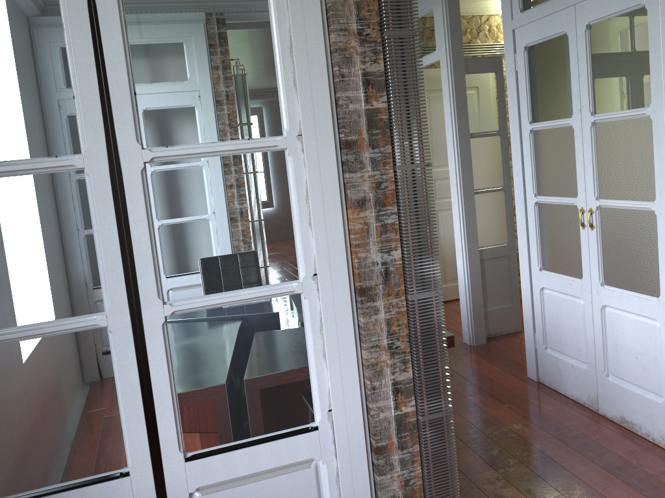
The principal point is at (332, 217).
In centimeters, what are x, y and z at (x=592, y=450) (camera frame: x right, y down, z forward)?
(126, 114, 279)

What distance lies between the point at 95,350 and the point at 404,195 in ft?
3.23

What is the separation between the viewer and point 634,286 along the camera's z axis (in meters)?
2.80

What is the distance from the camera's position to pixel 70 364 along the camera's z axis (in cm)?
155

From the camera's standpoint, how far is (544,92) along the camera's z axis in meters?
3.25

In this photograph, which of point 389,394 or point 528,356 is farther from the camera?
point 528,356

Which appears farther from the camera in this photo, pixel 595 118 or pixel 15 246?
pixel 595 118

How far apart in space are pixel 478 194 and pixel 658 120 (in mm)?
1957

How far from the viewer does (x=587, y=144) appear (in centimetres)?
296

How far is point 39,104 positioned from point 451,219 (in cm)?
462

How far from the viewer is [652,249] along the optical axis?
8.77 ft

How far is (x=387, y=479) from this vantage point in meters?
1.82

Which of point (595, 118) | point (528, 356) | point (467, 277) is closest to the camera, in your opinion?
point (595, 118)

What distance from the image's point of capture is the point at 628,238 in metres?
2.80

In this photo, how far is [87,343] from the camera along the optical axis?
156 centimetres

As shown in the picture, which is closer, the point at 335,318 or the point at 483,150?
the point at 335,318

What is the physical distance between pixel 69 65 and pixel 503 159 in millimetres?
3599

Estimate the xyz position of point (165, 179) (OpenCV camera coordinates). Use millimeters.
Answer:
(-462, -103, 1593)

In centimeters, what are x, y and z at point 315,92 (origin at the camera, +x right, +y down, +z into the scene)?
(-5, -36, 167)

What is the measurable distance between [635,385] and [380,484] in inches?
68.5

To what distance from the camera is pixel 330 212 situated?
171cm

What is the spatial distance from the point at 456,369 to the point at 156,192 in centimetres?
296

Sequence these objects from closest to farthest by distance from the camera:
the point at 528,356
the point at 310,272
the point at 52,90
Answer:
the point at 52,90
the point at 310,272
the point at 528,356
